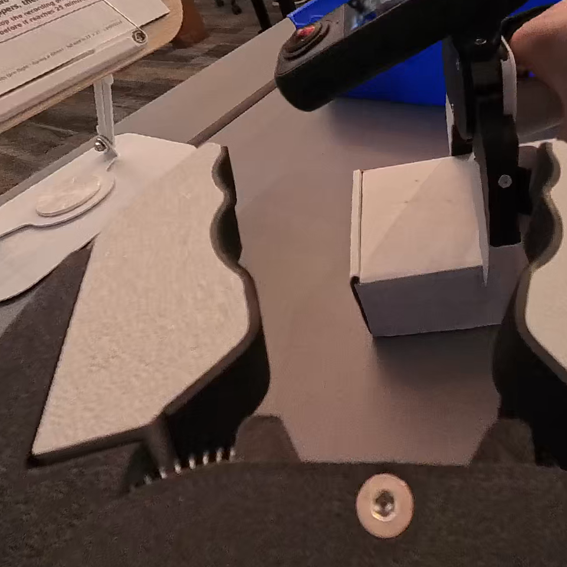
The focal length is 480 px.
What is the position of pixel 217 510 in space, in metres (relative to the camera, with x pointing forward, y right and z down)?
(0.058, -0.005, 0.022)

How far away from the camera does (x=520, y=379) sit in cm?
7.0

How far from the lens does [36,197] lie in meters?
0.567

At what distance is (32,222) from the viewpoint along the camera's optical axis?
0.527 m

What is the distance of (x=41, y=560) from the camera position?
0.205 ft

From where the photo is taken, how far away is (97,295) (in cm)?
8.8

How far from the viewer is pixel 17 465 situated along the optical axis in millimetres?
71

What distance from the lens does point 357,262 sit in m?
0.277

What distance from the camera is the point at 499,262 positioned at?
0.226 m

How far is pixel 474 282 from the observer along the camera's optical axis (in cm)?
25.0
